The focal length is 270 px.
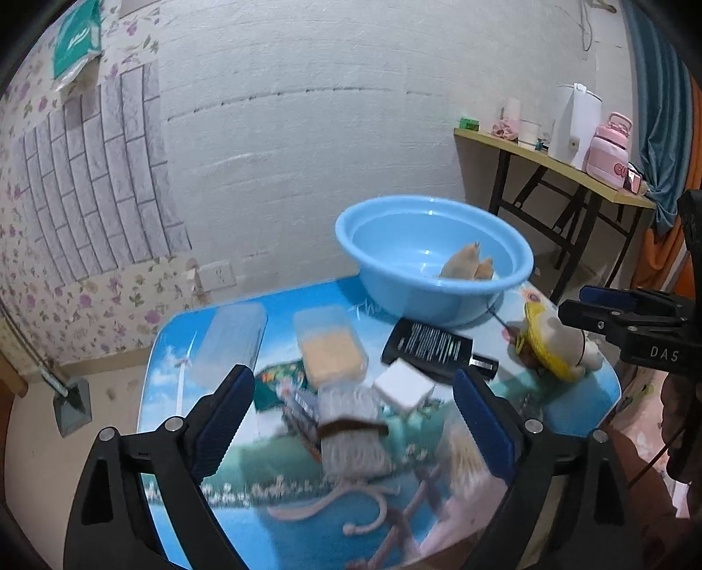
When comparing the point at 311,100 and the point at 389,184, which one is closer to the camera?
the point at 311,100

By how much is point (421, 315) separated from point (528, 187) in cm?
79.2

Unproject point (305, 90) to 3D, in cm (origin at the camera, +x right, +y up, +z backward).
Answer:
(-12.3, 53.1, -54.9)

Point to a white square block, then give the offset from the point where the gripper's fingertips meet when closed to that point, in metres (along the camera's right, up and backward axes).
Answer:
(404, 388), offset (0.045, -0.049, -0.092)

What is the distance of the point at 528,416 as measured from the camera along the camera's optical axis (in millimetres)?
209

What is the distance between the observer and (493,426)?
6.9 centimetres

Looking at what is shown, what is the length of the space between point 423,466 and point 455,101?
95.9cm

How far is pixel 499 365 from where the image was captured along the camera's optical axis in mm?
264

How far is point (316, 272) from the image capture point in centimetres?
92.4

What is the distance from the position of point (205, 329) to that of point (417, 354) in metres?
0.27

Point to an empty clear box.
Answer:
(231, 340)

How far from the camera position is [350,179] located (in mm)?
757

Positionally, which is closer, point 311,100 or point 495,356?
point 495,356

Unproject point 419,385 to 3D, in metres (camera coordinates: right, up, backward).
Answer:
(0.059, -0.082, -0.225)

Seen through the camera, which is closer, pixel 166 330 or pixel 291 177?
pixel 166 330

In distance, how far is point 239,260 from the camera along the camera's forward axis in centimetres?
79.2

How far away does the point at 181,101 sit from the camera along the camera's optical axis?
0.44m

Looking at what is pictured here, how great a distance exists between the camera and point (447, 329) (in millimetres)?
311

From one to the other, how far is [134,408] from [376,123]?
130.1cm

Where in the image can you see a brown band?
[351, 428]
